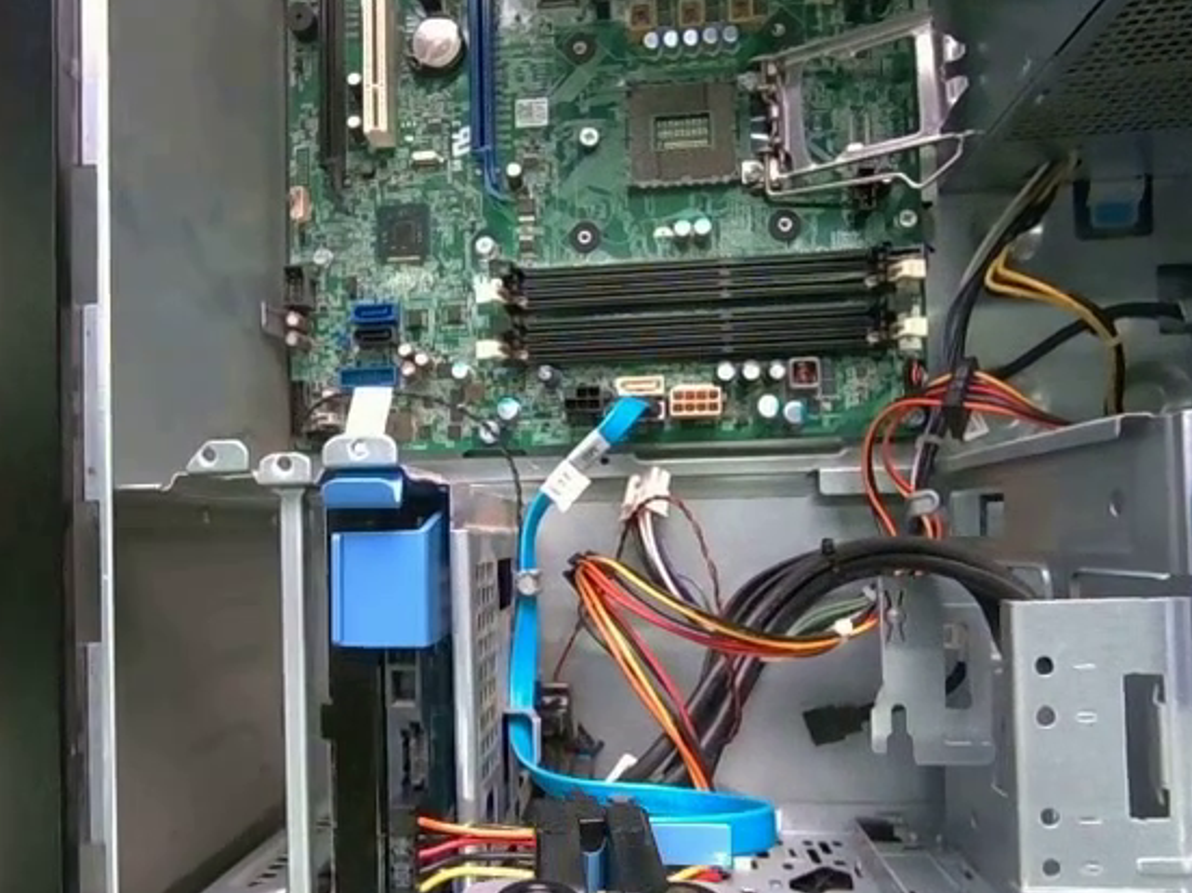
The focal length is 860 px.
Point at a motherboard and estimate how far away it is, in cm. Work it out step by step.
Pixel: (548, 221)
Edge pixels: (290, 219), (922, 219)
Size in pixels = 922 - 290 = 632 px
Physical size ~ 24.3 cm
Distance = focal length * physical size / size in pixels = 860 * 24.3 / 632 = 33.1 cm
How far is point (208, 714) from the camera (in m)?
0.279
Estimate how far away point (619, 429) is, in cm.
28.1
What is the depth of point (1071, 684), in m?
0.170
